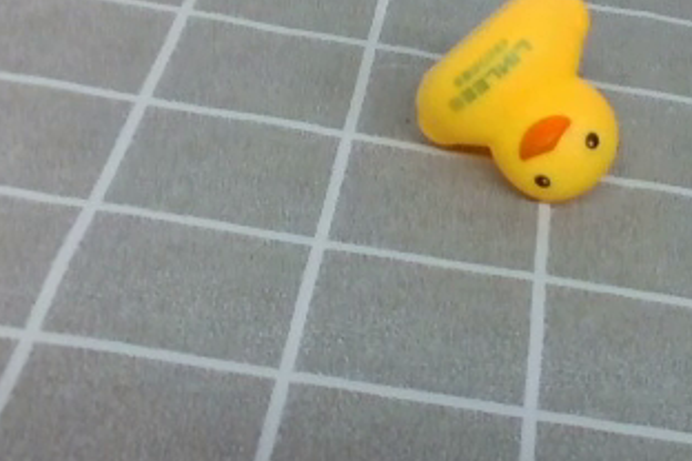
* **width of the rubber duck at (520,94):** 4.0 cm.
